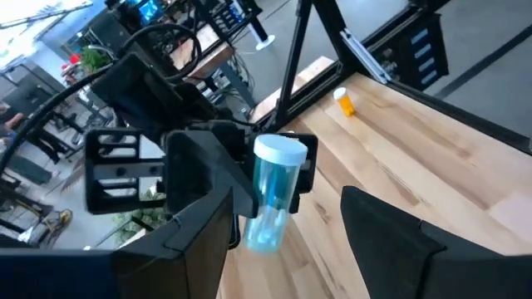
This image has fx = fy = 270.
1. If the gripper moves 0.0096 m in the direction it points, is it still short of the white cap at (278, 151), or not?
Yes.
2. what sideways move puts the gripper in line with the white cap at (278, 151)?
Left by 0.005 m.
